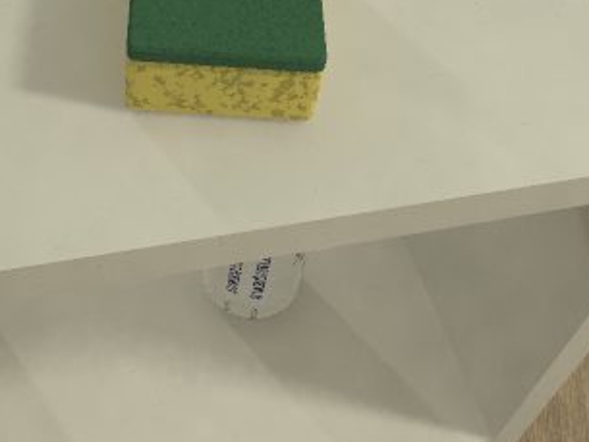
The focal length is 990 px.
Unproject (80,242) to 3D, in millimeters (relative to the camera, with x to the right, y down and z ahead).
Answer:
(-62, 6, 282)

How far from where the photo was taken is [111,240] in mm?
284

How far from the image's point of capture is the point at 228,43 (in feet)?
0.98

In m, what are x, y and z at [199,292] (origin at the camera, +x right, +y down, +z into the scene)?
(-0.053, 0.040, 0.546)

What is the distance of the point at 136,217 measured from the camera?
29.0 centimetres

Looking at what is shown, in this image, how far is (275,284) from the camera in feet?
1.68

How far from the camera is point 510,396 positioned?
19.48 inches

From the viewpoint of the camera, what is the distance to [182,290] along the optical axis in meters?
0.55

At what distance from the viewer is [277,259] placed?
0.49m

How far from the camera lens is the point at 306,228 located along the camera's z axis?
30.2 centimetres

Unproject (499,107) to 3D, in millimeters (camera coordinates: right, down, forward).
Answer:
(69, -39, 341)

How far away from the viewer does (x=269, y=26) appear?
30.7 cm
